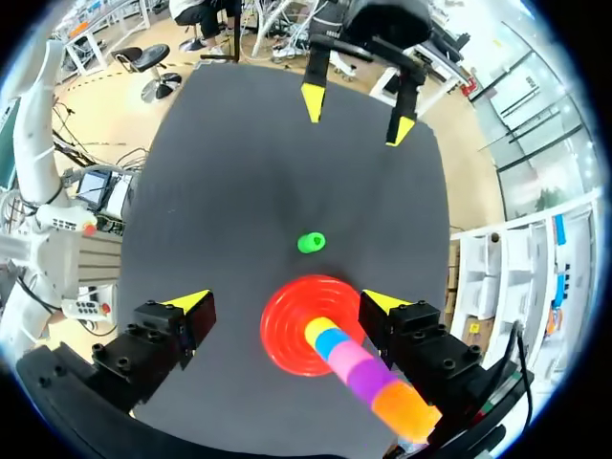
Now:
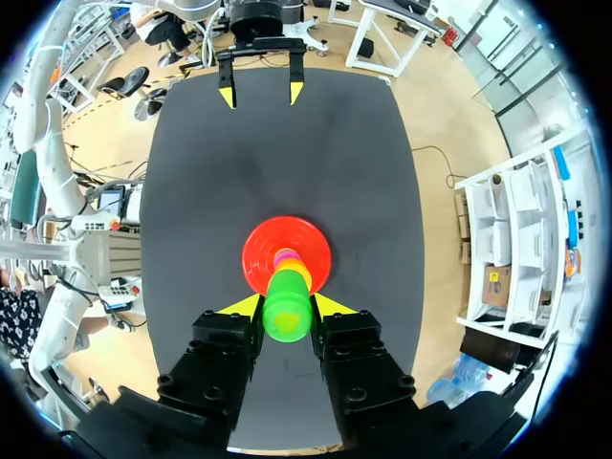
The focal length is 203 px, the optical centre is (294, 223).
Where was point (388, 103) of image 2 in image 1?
[434, 156]
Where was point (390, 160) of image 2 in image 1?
[432, 221]
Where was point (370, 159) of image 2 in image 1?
[416, 217]
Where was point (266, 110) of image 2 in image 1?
[315, 130]
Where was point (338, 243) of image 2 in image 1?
hidden
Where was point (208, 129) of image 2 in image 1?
[238, 134]
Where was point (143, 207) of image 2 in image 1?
[130, 218]
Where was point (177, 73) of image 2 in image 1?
[196, 61]
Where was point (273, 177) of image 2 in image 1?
[315, 222]
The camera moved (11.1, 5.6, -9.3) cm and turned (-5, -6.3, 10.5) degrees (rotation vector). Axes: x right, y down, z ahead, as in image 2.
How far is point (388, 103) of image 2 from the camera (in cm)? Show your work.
Same point in image 1: (434, 156)
Lens distortion: too large to triangulate
Estimated depth ≈ 46.3 cm
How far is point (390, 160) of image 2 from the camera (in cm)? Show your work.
Same point in image 1: (432, 221)
Lens distortion: too large to triangulate
Estimated depth ≈ 43.8 cm
